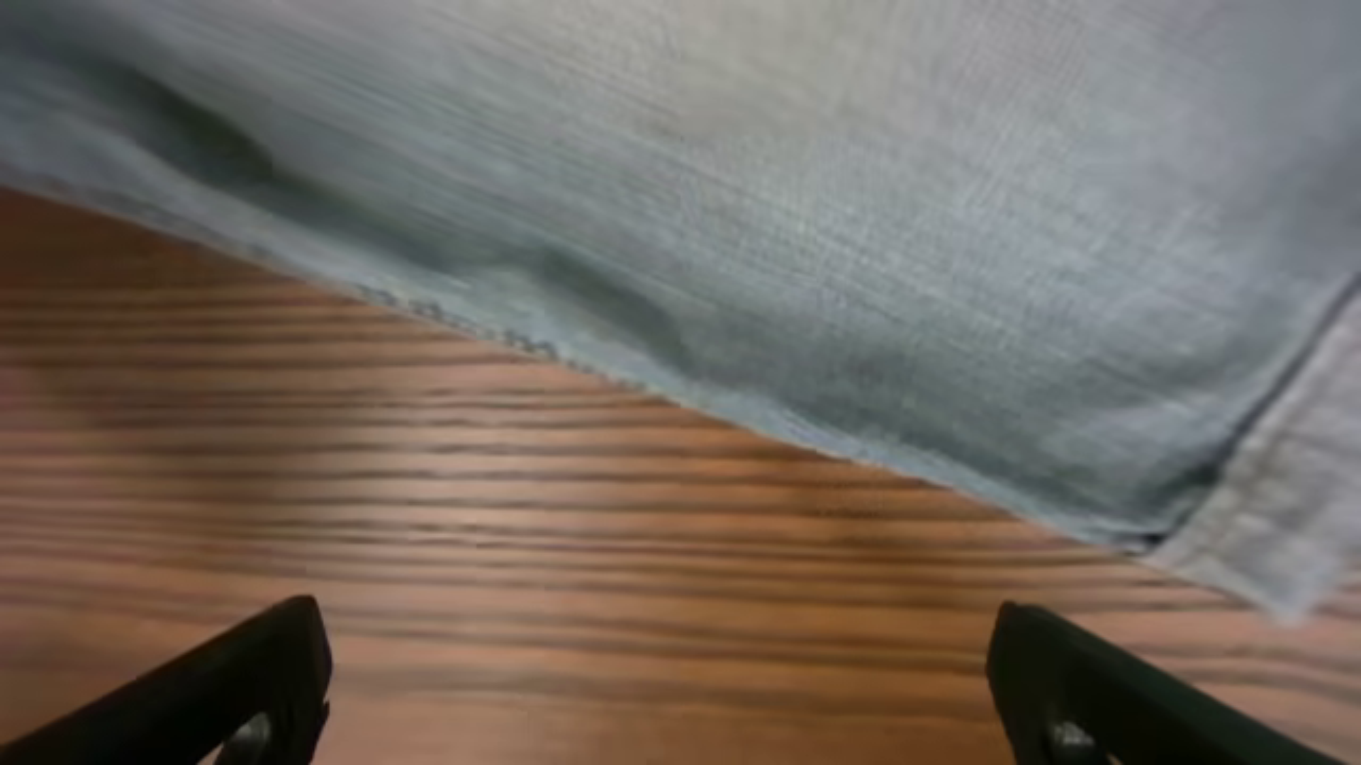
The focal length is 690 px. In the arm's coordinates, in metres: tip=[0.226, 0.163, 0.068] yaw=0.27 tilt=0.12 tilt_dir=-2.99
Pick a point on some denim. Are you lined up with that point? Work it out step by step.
Denim: pixel (947, 232)
Spot straight below the gripper: (715, 391)
Offset right in the image ≈ 0.048 m
Offset up in the image ≈ 0.040 m
Image right, in the arm's axes = (cos(yaw), sin(yaw)) = (cos(0.27), sin(0.27)) = (0.964, 0.267)
Image up, in the arm's axes = (-sin(yaw), cos(yaw)) = (-0.267, 0.964)
Move = offset right × image right + offset up × image up = 0.048 × (0.964, 0.267) + 0.040 × (-0.267, 0.964) = (0.036, 0.051) m
Target = tip + move = (0.226, 0.163) + (0.036, 0.051) = (0.262, 0.214) m
Length of the move = √(0.036² + 0.051²) = 0.062 m
Lined up (within 0.02 m)? 0.062 ≥ 0.02, so no
